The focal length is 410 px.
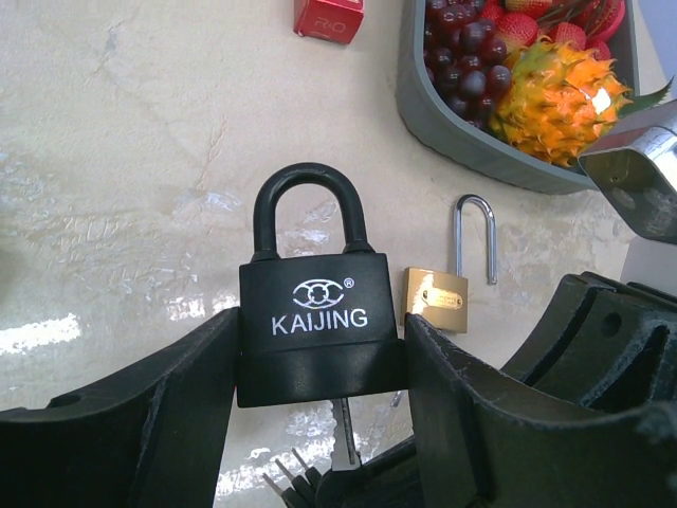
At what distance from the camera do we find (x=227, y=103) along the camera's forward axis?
1.010 feet

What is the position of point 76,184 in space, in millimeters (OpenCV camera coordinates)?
(-169, -46, 257)

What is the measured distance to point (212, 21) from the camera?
1.043 ft

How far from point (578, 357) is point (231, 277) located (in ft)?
0.709

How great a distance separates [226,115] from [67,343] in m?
0.185

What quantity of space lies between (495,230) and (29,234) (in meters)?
0.351

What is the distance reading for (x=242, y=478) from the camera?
0.839ft

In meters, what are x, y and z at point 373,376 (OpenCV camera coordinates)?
(0.009, 0.038, 0.132)

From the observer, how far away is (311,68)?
1.125 feet

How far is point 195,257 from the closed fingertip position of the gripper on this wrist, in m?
0.158

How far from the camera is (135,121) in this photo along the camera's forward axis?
0.917ft

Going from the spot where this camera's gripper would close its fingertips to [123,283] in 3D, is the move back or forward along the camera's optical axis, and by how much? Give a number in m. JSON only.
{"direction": "forward", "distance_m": 0.107}

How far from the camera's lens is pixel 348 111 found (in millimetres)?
347

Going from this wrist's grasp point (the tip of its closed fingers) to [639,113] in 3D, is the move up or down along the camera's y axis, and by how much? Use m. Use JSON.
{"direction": "up", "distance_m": 0.073}

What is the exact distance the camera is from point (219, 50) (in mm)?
315

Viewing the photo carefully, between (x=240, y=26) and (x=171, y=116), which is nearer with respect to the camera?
(x=171, y=116)

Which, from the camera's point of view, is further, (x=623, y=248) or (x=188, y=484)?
(x=623, y=248)

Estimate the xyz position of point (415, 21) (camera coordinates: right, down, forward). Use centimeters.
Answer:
(5.3, -18.0, 31.3)

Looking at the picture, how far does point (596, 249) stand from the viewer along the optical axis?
427 millimetres

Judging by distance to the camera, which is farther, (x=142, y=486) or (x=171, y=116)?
(x=171, y=116)

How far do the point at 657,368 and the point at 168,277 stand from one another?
0.252 meters

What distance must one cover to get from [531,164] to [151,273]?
0.292 meters

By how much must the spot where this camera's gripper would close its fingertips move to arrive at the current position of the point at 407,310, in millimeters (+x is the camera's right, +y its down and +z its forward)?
(55, 16, 164)

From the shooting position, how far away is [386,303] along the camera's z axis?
14.2 cm

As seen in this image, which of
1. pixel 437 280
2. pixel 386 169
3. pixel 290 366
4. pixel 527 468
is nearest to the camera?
pixel 527 468

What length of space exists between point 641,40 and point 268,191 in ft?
2.140

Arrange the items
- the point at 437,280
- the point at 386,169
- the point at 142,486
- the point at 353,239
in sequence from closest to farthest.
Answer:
the point at 142,486 < the point at 353,239 < the point at 437,280 < the point at 386,169
